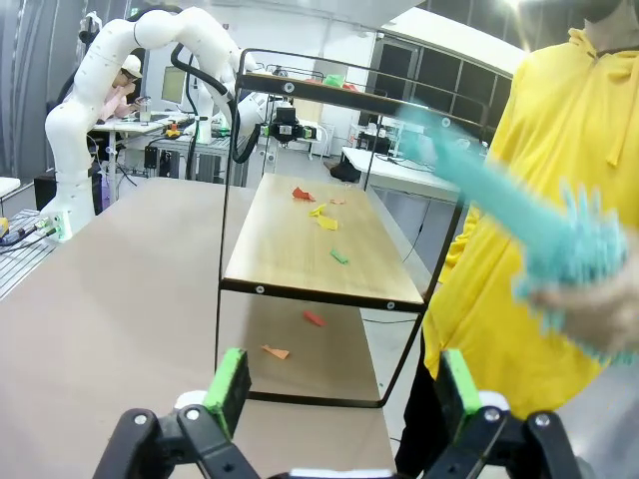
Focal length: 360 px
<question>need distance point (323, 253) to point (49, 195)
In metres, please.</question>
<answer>They're about 2.389 m apart.</answer>
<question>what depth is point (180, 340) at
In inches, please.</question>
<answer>That's 18.1 in.</answer>
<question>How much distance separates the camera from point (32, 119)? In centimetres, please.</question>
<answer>The depth is 309.8 cm.</answer>
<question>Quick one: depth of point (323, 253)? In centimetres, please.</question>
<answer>40.9 cm, roughly.</answer>
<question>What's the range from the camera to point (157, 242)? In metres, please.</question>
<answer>0.693 m from the camera.</answer>
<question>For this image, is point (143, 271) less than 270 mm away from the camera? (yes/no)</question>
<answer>no</answer>
